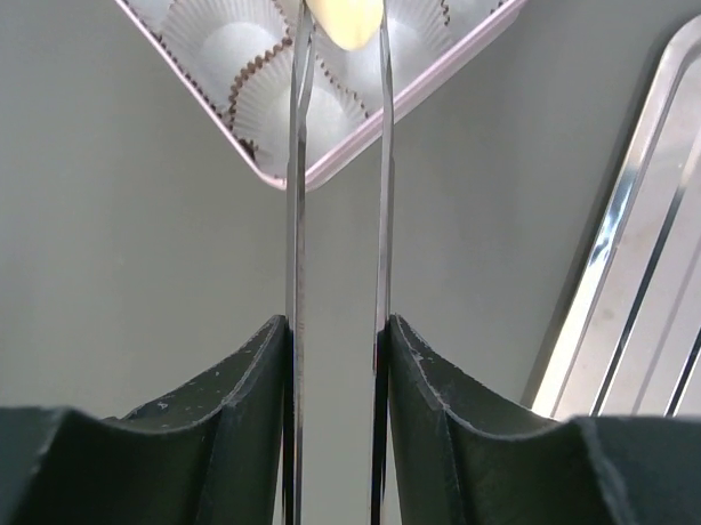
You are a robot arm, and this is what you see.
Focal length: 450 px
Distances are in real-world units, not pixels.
Question: Checking: how far is the point at <238, 232> from the point at <461, 95>?
Answer: 15.7 centimeters.

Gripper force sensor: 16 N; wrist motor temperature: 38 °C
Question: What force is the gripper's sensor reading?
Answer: 16 N

Question: I'd like to know the distance between the tray near <652, 249> and the point at <51, 271>.
Answer: 36.9 centimeters.

Question: Tell me the distance from the camera to the point at <238, 232>.
Answer: 27.3 centimeters.

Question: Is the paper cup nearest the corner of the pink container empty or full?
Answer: That paper cup is empty.

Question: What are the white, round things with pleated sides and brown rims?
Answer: They are pleated paper cups, like those used for cupcakes or sweets.

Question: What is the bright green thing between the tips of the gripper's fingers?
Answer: The thing between the finger tips is pale yellow, not bright green.

Question: Range to the point at <102, 119>?
Answer: 26.9 centimeters.

